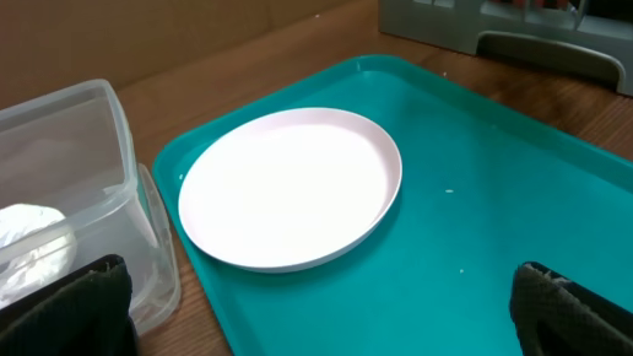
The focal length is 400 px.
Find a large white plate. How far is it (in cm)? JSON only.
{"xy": [292, 183], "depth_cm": 34.8}
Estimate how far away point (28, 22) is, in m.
0.486
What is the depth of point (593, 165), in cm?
31.2
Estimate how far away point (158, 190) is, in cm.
36.0
